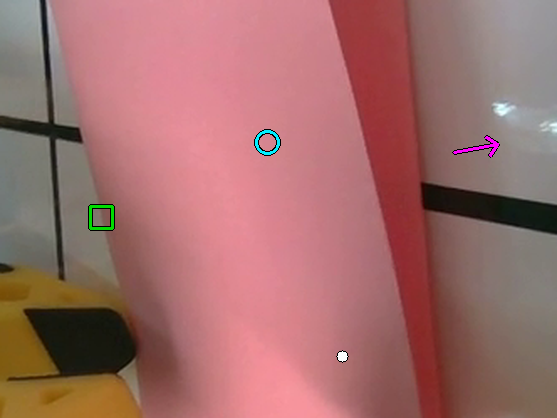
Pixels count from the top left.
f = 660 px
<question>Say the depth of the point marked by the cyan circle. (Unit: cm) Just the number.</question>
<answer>11.8</answer>
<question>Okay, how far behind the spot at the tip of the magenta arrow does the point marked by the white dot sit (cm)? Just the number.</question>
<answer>2.3</answer>
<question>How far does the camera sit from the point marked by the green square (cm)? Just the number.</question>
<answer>17.2</answer>
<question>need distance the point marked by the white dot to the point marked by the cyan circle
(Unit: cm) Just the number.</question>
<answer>4.0</answer>
